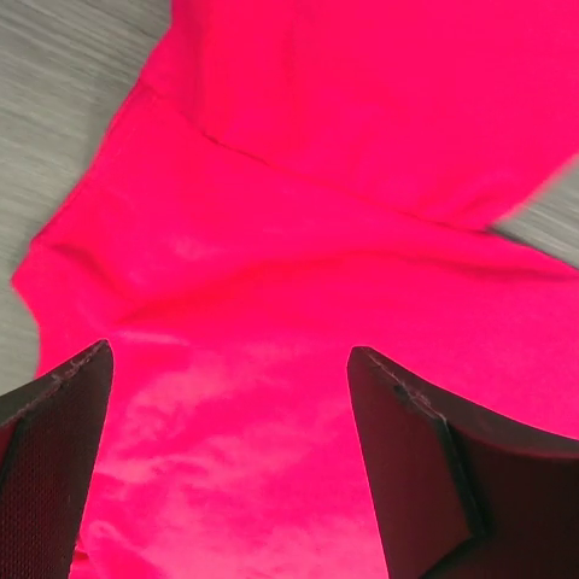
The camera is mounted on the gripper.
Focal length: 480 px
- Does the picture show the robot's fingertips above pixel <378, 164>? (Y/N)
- N.
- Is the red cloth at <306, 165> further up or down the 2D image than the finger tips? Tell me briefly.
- The red cloth at <306, 165> is further up in the 2D image.
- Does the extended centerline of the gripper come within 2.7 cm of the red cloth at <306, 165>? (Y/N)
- N.
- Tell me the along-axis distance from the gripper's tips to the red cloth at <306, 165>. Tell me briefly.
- The approach-axis offset between the TCP and the red cloth at <306, 165> is 0.121 m.
